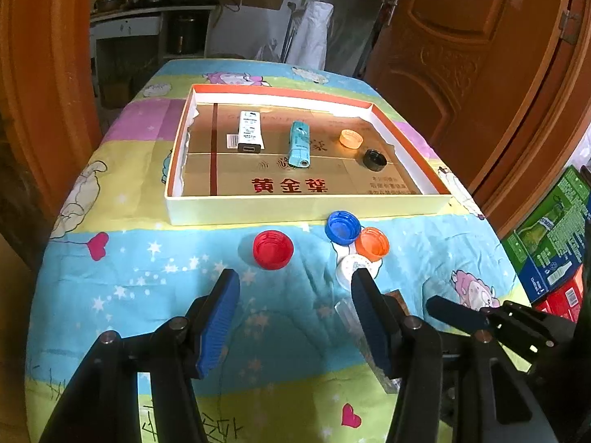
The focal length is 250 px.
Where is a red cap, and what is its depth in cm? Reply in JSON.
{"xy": [271, 246], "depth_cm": 19.0}
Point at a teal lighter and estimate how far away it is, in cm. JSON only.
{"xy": [298, 154], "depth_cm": 26.1}
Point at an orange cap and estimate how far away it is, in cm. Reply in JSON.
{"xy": [371, 243], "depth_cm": 21.3}
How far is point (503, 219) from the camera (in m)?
0.508
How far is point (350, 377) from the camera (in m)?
0.138
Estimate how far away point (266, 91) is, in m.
0.343
